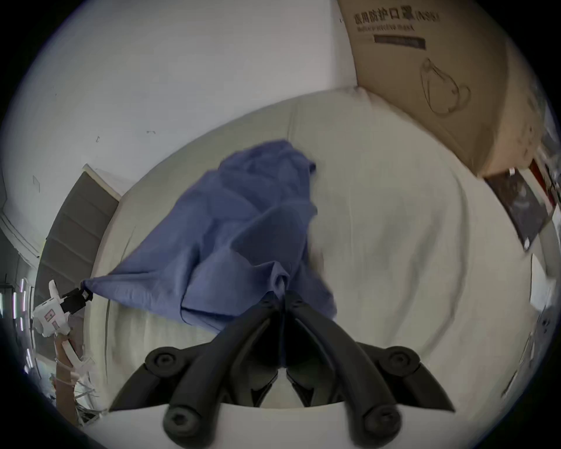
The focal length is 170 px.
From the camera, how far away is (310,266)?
6.89 inches

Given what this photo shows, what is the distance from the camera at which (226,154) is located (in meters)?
0.390

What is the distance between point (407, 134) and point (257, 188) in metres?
0.320

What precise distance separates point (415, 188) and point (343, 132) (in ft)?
0.623

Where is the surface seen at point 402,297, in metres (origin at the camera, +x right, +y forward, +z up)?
(0.120, 0.124, -0.072)

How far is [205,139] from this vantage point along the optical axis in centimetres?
55.4

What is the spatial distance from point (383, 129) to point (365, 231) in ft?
0.842

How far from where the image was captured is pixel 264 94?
0.517 metres

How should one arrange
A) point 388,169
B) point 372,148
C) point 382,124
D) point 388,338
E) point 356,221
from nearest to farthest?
point 388,338
point 356,221
point 388,169
point 372,148
point 382,124

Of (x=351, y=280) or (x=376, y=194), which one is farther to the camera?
(x=376, y=194)

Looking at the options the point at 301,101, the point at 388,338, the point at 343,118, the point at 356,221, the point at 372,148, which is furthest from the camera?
the point at 301,101

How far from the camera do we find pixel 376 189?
19.9 centimetres

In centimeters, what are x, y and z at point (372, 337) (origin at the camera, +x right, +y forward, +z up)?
(8.6, 11.6, -10.5)

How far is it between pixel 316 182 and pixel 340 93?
0.467 metres

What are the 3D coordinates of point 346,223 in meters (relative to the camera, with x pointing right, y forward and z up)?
(0.079, 0.188, 0.001)

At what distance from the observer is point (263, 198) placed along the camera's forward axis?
228 mm

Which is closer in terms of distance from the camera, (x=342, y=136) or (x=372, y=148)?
(x=372, y=148)

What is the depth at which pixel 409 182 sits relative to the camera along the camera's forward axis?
7.35 inches

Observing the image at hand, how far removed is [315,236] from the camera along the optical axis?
0.193 m

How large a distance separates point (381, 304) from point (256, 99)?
2.375 ft

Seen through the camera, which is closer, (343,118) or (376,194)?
(376,194)

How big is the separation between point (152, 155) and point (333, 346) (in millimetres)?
983

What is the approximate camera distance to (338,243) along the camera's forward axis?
0.584 feet
